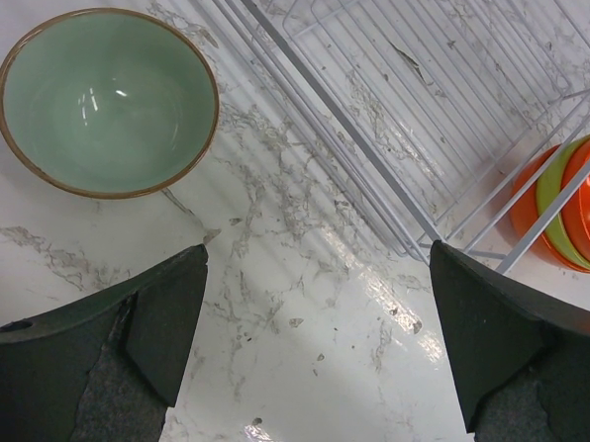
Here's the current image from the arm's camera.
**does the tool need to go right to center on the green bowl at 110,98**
no

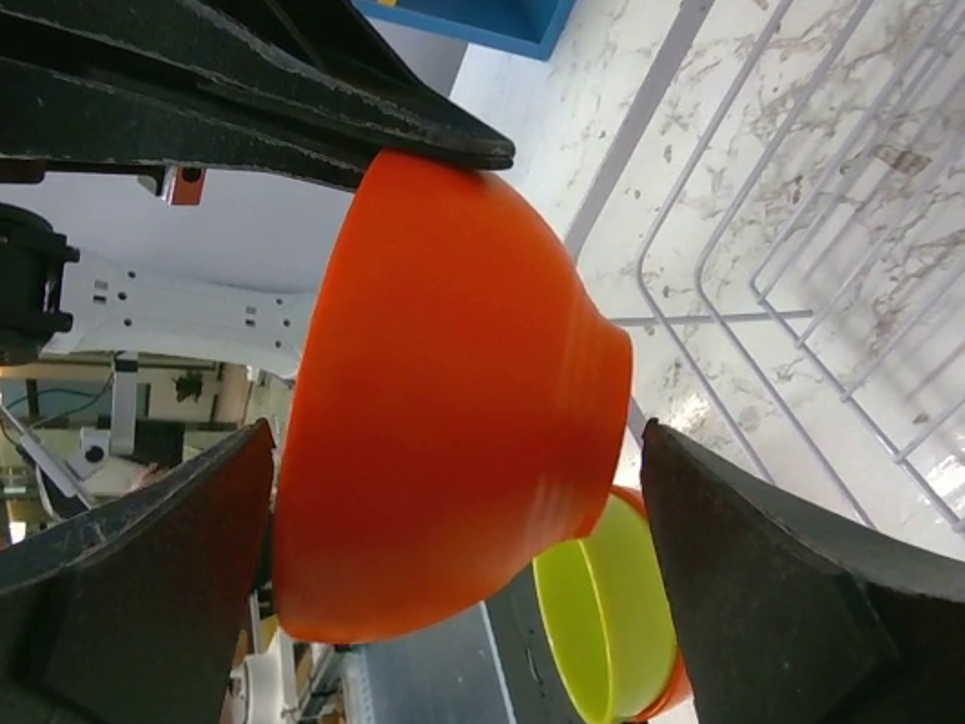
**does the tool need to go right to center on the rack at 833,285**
yes

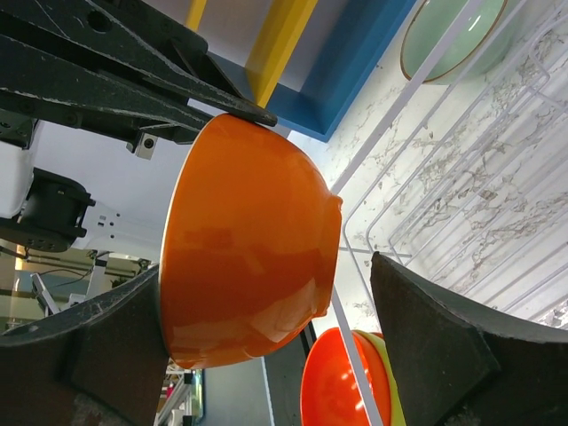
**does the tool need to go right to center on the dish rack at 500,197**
yes

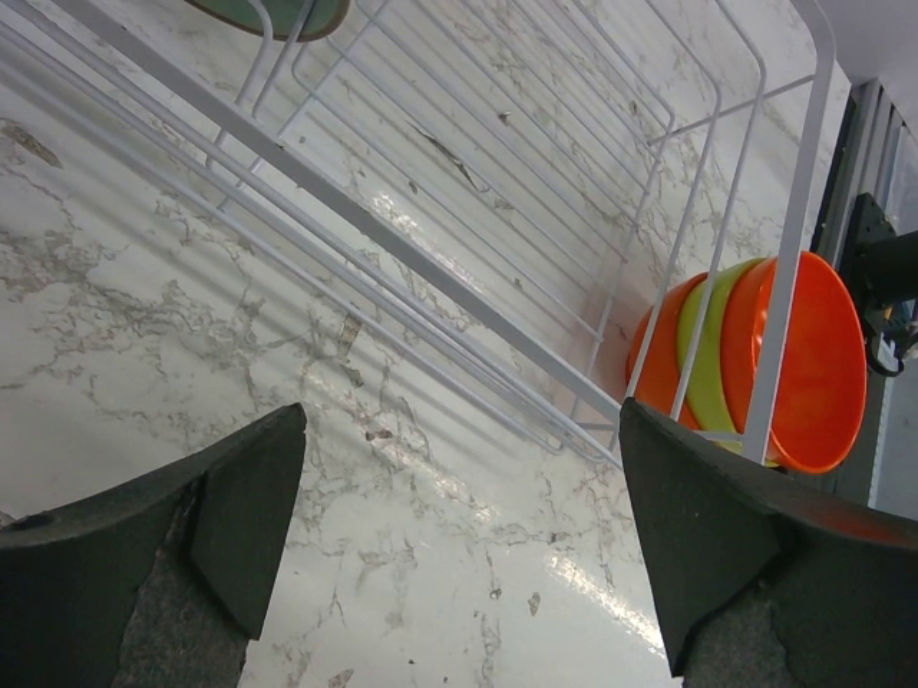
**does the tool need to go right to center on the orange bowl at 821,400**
yes

